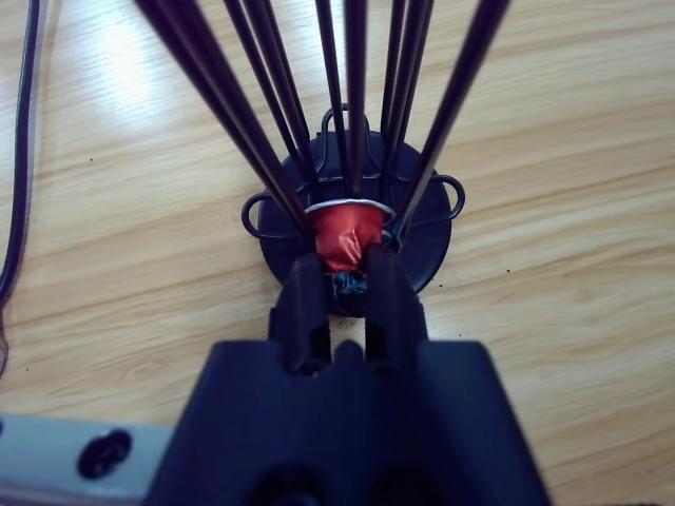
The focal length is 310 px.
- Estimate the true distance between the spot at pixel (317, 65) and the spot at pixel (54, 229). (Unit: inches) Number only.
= 7.7
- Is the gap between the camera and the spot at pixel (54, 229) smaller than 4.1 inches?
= Nope.
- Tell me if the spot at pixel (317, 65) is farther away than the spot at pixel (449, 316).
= Yep.
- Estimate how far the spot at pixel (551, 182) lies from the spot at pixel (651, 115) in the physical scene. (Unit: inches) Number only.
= 3.5
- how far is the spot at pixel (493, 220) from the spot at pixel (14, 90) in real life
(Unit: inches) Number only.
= 13.3
